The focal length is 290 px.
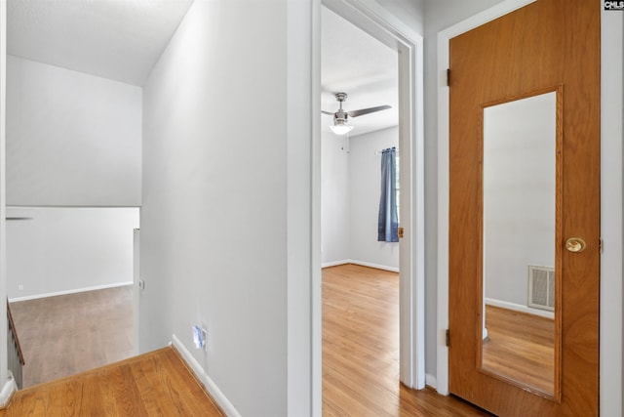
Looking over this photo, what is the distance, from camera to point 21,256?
571 cm

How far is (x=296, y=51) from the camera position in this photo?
3.67ft

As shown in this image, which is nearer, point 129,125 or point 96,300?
point 129,125

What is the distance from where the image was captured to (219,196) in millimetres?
1569

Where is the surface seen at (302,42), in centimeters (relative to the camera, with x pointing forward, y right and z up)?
(114, -4, 65)

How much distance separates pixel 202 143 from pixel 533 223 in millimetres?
1861

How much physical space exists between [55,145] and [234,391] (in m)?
2.89

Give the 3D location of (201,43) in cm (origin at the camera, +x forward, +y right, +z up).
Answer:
(180, -68, 101)

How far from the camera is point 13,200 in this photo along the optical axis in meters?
2.60

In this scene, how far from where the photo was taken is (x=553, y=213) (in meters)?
1.37

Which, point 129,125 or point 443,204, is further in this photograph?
point 129,125

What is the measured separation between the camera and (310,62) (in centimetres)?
116

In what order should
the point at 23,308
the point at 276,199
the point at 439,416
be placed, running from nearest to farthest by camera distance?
the point at 276,199 < the point at 439,416 < the point at 23,308

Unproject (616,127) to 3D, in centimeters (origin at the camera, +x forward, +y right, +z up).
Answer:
(117, 122, 32)

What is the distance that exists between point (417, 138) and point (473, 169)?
14.7 inches

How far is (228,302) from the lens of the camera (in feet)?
4.86

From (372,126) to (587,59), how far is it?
13.8ft

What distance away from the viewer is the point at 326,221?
19.3 feet

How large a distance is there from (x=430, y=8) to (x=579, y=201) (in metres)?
1.40

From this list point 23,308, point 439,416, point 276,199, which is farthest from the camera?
point 23,308

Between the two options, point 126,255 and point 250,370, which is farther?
point 126,255

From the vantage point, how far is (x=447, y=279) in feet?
5.69

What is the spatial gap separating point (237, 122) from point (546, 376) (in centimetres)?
190
